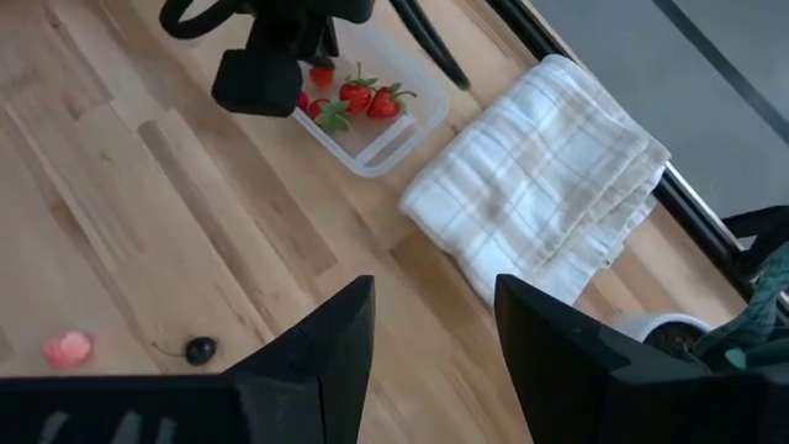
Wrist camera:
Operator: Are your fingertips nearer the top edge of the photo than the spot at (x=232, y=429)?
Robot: yes
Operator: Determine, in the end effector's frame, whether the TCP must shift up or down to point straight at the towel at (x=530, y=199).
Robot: down
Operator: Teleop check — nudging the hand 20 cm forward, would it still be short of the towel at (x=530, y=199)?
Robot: yes
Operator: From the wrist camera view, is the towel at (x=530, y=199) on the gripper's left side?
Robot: no
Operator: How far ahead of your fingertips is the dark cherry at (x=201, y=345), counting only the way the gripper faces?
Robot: approx. 18.9 cm
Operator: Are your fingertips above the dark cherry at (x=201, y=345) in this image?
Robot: yes
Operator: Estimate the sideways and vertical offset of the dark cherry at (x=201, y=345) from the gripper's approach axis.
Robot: left 18.7 cm, down 16.5 cm
